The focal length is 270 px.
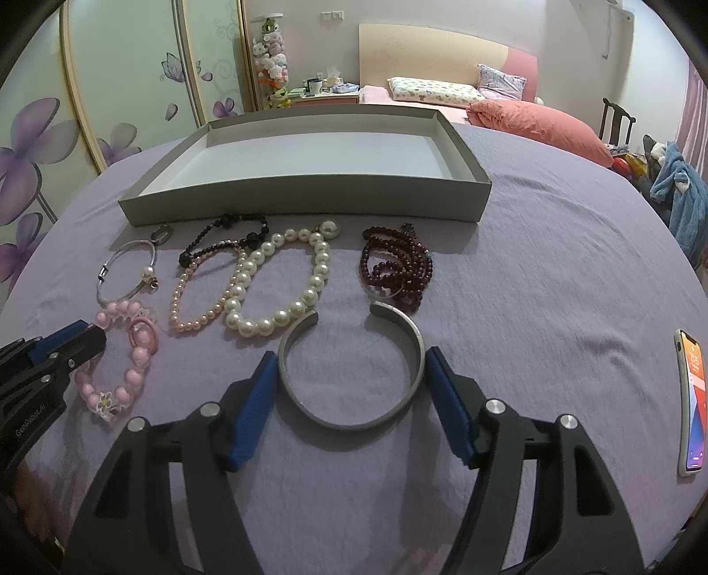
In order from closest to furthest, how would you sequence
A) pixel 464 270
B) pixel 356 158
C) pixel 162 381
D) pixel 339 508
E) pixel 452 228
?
pixel 339 508 → pixel 162 381 → pixel 464 270 → pixel 452 228 → pixel 356 158

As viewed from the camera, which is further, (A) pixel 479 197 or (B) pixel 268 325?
(A) pixel 479 197

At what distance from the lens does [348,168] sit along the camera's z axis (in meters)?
0.235

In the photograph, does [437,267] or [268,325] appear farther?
[437,267]

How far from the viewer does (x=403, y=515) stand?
0.079 metres

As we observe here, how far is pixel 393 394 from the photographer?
0.370ft

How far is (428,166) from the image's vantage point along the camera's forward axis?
0.778 feet

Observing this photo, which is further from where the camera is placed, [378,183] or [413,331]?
[378,183]

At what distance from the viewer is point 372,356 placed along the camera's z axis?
125 millimetres

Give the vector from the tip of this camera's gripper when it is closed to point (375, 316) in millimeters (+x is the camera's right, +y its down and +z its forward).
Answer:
(10, -22, 9)

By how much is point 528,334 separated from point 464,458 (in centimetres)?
9.5

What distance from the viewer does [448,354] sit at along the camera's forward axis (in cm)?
12.3

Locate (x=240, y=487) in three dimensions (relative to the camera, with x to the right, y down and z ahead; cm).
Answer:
(-4.8, 8.4, 8.5)

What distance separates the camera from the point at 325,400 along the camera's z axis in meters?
0.112

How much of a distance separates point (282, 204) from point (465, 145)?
167 millimetres

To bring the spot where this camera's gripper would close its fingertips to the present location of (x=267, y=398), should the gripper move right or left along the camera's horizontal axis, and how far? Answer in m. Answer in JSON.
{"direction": "left", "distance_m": 0.034}

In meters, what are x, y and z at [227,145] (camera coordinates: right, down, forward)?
(-0.170, -0.195, 0.304)

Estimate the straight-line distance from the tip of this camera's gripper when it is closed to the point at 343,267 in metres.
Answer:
0.057

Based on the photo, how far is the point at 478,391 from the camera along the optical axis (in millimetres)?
81

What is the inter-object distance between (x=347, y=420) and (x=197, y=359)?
83 mm

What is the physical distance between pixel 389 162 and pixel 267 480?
26.3 cm

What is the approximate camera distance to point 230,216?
0.615ft

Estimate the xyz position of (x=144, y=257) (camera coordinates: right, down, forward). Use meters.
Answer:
(-0.172, -0.025, 0.174)

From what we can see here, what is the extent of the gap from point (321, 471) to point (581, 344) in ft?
0.520

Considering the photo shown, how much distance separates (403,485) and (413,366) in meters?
0.055

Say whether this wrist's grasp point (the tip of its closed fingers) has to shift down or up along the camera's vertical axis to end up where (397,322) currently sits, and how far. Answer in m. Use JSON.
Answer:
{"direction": "up", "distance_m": 0.019}

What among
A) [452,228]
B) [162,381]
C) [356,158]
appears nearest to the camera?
[162,381]
